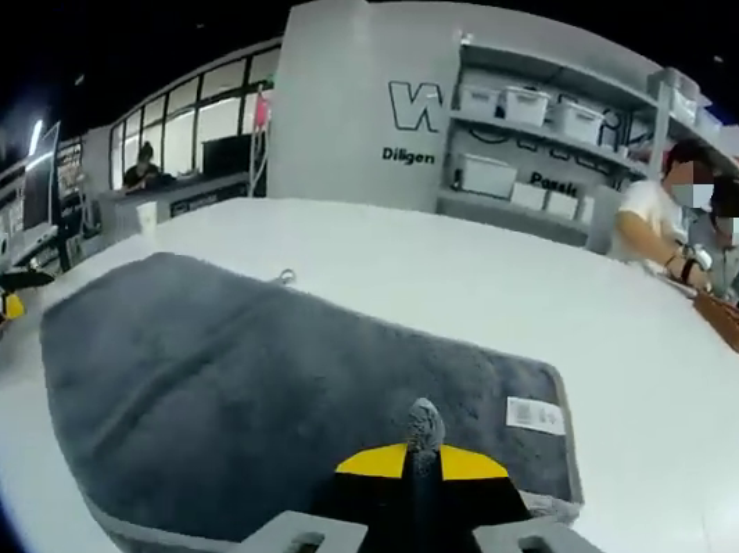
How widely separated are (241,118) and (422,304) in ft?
13.191

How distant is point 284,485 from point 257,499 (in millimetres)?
21

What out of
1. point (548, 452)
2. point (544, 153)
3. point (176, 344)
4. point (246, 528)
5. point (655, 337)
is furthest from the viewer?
point (544, 153)

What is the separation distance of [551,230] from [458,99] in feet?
4.539

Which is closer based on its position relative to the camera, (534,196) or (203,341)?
(203,341)

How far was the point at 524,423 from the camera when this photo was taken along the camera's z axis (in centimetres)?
17.9

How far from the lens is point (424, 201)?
250.2 cm

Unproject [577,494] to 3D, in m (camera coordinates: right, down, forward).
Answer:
(0.135, 0.143, 0.117)

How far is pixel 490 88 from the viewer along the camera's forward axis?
194.3 cm

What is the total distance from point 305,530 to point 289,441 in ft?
0.424

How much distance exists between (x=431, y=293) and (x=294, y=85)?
9.305 ft

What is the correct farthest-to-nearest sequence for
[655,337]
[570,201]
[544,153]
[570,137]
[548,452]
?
[544,153] > [570,201] > [570,137] > [655,337] > [548,452]

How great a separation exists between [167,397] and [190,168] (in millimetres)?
4800

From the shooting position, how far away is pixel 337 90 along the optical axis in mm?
2315

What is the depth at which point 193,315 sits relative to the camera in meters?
0.302

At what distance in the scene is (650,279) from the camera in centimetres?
58.1

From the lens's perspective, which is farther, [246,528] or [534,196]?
[534,196]

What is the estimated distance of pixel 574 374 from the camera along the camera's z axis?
23.8 centimetres

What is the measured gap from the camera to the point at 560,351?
0.901ft

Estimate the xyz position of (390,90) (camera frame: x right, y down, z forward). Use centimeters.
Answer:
(11.8, -165.6, 222.8)

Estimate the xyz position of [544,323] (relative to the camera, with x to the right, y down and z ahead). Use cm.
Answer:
(22.6, 5.7, 33.0)

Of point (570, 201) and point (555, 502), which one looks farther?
point (570, 201)

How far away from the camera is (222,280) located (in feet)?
1.264
